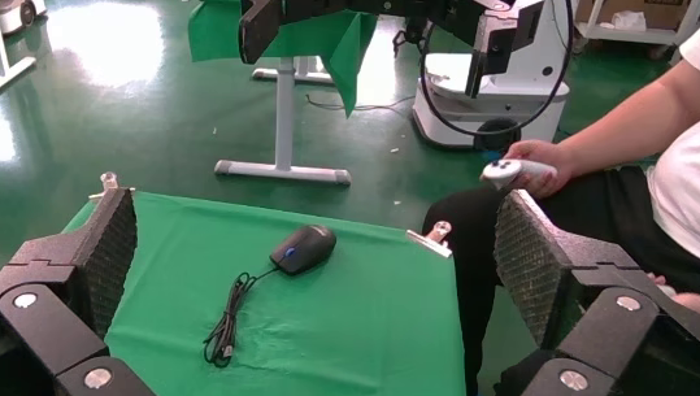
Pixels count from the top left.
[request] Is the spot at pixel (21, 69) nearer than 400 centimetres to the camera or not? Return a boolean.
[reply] true
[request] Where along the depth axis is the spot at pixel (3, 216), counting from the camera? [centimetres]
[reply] 182.6
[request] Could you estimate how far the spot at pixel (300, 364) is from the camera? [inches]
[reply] 27.3
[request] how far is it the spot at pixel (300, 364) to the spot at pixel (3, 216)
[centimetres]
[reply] 161.2
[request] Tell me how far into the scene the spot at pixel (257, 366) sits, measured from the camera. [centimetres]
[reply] 67.9
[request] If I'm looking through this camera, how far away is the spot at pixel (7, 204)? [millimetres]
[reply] 1878
